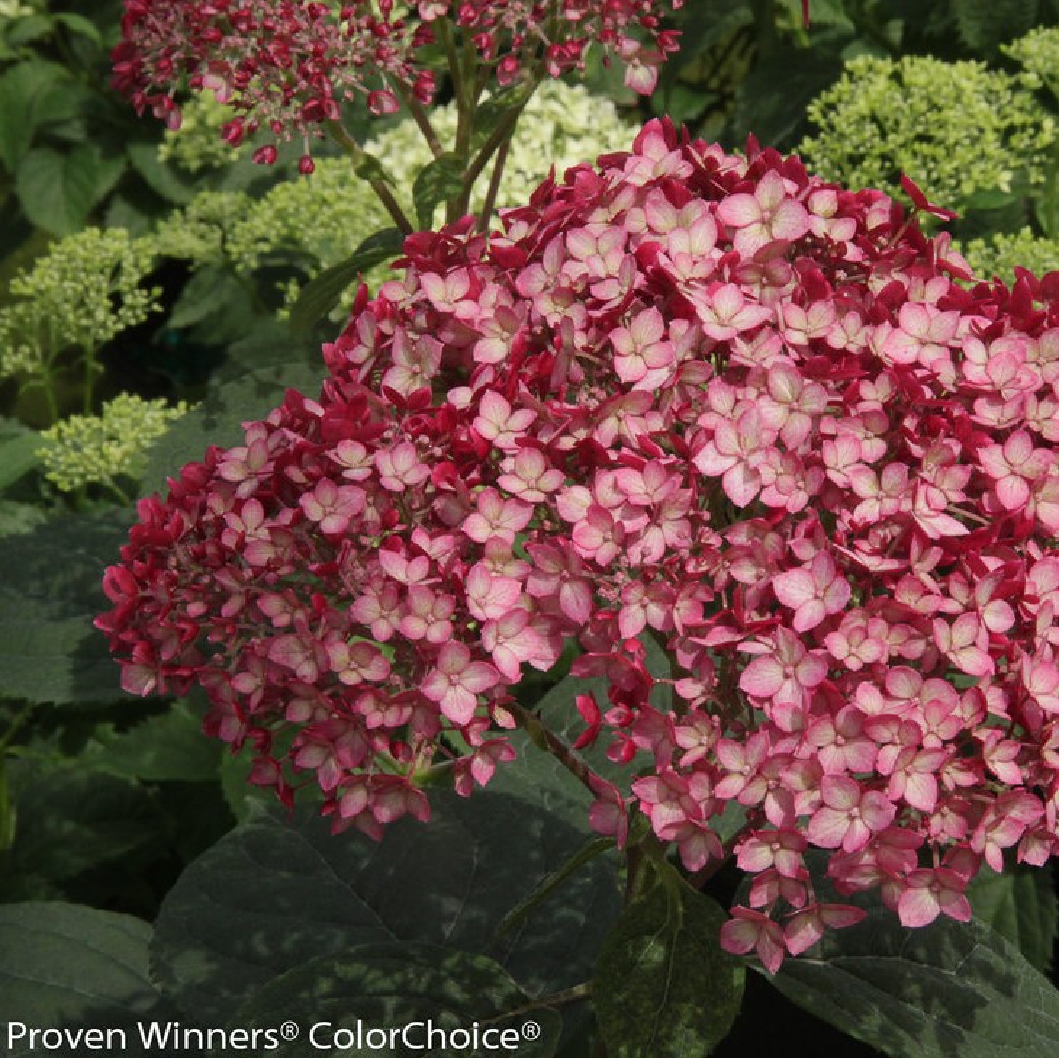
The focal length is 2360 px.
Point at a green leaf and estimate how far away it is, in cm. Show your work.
Position in the image: (379, 900)
Edges: (157, 926), (610, 874)
Span in the image = √((610 − 157)² + (926 − 874)²) = 456 px
Physical span ≈ 10.5 cm
Distance from the camera = focal length × physical span / span in the image = 2360 × 10.5 / 456 = 54.3 cm
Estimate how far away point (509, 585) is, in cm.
43.6
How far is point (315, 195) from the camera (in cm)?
69.1
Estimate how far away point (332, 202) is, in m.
0.685
